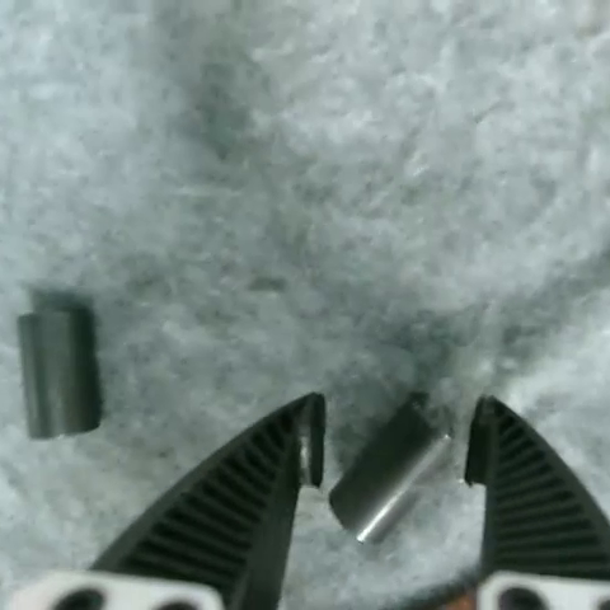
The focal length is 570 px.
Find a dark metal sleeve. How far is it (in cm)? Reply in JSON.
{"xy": [386, 486], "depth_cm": 13.1}
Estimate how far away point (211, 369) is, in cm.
15.6
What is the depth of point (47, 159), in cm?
16.4
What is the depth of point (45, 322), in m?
0.157
